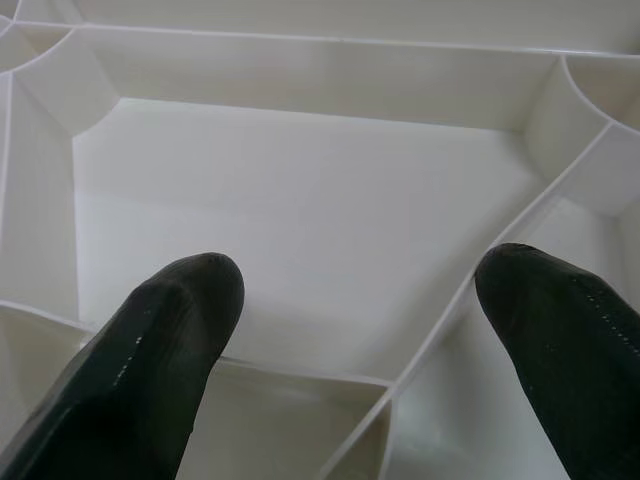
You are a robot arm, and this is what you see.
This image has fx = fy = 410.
Check whether pixel (x=503, y=161) lies at a greater depth than pixel (x=310, y=276). (Y/N)
Y
For pixel (x=248, y=146) and pixel (x=545, y=88), which is farther from the camera?
pixel (x=248, y=146)
What's the depth to pixel (x=180, y=54)?
6.2 inches
In this picture, how far from the camera is pixel (x=484, y=60)?
5.3 inches
Say how far pixel (x=545, y=88) is from pixel (x=484, y=60).
0.9 inches
distance camera pixel (x=625, y=195)
4.9 inches
